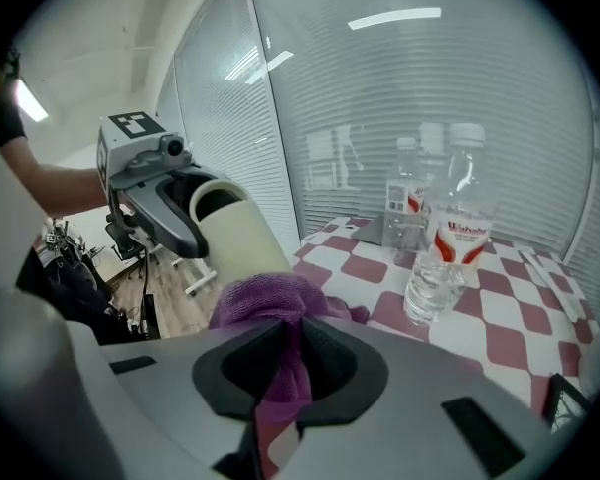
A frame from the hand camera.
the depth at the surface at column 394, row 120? 12.3 in
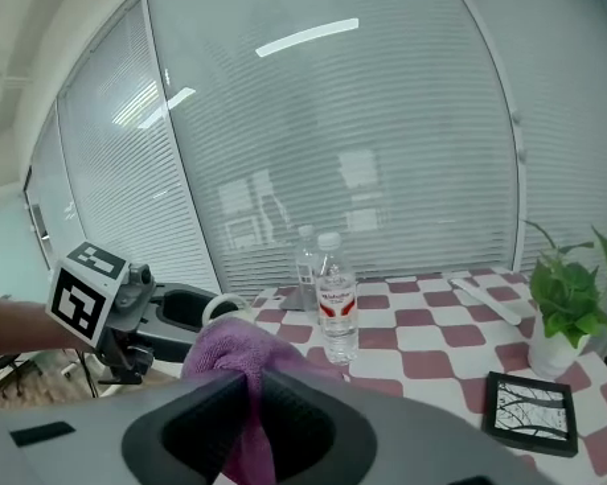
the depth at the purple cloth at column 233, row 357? 3.6 in
